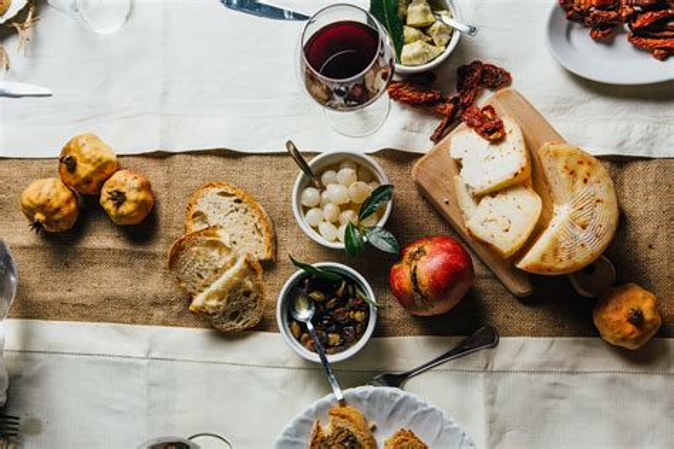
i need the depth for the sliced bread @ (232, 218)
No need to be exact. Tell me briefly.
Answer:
Somewhere near 1.2m.
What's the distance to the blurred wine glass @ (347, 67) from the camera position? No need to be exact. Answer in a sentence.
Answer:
I'd estimate 1.2m.
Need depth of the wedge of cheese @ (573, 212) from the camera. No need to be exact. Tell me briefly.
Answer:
1.2m.
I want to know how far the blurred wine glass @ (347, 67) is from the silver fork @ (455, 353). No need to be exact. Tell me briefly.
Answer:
0.3m or so.
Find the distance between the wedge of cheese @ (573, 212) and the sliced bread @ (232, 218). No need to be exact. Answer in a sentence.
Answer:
It comes to 0.3m.
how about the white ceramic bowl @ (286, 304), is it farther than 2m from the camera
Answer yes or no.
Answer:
No.
